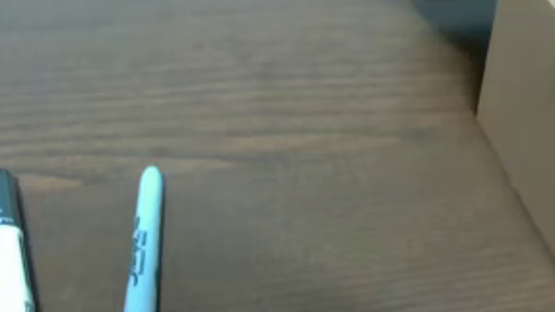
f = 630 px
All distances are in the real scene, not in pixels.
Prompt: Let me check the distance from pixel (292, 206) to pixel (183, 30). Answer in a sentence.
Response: Pixel (292, 206) and pixel (183, 30) sit about 0.169 m from each other.

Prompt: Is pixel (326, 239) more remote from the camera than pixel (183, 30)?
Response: Nope

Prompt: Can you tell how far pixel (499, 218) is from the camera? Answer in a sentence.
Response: Seen from the camera, pixel (499, 218) lies at a depth of 0.288 m.

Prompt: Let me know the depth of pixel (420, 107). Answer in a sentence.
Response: In camera coordinates, pixel (420, 107) has a depth of 0.350 m.

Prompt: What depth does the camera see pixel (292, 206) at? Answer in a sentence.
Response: In camera coordinates, pixel (292, 206) has a depth of 0.304 m.

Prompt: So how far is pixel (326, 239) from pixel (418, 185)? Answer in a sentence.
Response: distance from pixel (326, 239) to pixel (418, 185) is roughly 0.056 m

